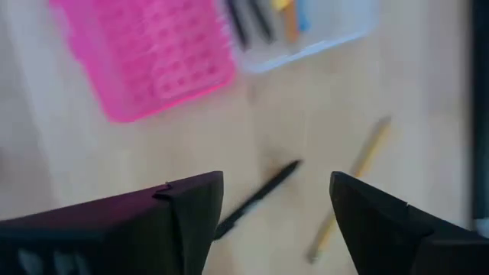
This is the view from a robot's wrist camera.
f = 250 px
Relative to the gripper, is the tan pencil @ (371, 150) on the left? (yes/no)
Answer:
no
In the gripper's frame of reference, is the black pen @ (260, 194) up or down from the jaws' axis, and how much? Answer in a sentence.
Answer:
Move 95 mm down.
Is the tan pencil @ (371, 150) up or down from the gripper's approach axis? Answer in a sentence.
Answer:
You'd move down.
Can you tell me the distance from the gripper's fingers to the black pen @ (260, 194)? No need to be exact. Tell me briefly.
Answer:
My estimate: 171 mm.
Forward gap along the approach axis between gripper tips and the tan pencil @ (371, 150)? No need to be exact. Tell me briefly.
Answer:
154 mm from the fingertips.
